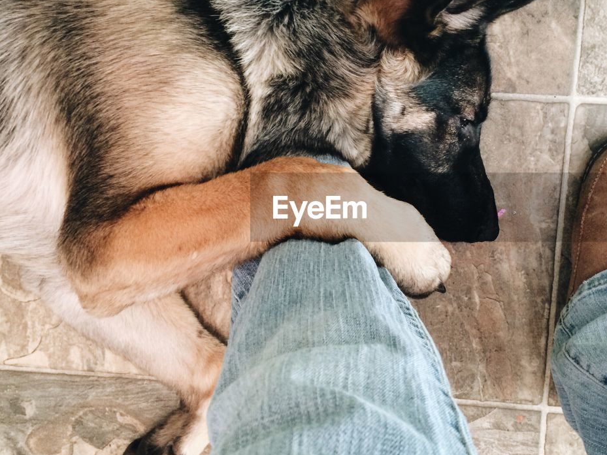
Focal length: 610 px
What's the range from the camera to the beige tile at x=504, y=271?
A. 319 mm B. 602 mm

B

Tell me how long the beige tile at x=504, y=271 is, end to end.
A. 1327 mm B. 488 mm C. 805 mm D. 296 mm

D

